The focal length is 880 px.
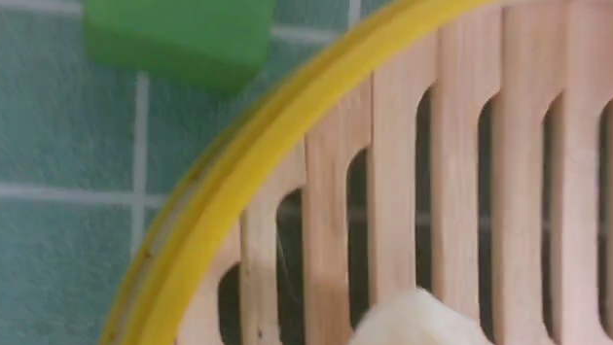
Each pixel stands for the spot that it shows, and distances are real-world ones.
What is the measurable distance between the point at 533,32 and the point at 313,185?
5.8 centimetres

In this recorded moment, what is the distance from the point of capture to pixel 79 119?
0.194m

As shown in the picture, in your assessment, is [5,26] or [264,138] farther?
[5,26]

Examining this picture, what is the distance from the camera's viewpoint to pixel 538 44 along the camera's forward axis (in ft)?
0.632

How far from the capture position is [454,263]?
7.28 inches

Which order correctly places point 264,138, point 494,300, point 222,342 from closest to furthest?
point 264,138 → point 222,342 → point 494,300

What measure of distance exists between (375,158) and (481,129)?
0.028 meters

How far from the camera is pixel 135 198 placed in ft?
0.645

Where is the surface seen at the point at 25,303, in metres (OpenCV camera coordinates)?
(-0.062, 0.029, 0.191)

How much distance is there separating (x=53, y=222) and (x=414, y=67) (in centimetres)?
8.5

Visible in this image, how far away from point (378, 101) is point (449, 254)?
0.116ft

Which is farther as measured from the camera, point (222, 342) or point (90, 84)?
point (90, 84)

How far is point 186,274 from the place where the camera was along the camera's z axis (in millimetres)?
137

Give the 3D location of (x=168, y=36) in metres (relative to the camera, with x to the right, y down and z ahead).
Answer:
(-0.025, -0.025, 0.163)

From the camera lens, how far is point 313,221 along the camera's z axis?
17.9 cm

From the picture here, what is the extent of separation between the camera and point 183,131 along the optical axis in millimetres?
199

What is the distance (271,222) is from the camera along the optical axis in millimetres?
175

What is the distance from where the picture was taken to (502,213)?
0.624 feet

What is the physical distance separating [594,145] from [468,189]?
1.24 inches

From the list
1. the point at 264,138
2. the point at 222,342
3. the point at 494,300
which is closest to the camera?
the point at 264,138

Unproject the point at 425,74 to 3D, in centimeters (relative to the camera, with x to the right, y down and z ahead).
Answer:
(2.5, -2.0, 18.5)

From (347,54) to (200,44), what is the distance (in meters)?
0.033
